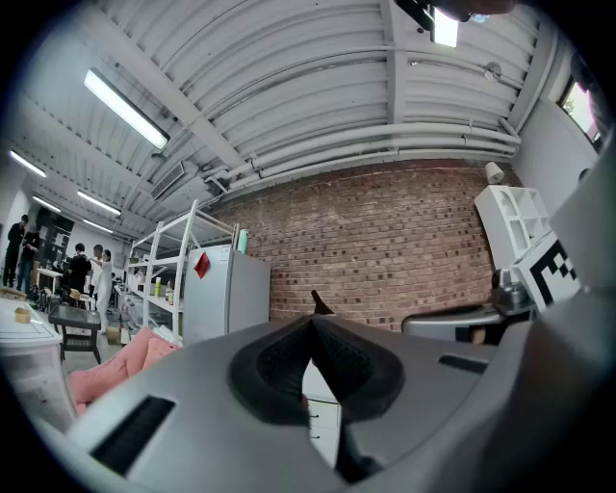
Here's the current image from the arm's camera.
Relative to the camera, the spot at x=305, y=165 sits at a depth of 1.42 m.
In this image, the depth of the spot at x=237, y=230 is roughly 1.58 m.
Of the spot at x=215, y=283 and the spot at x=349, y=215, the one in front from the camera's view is the spot at x=215, y=283.
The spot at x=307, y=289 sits 1.24 m from the camera.
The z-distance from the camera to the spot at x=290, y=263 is 1.36 m.
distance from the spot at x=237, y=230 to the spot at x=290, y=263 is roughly 0.77 m
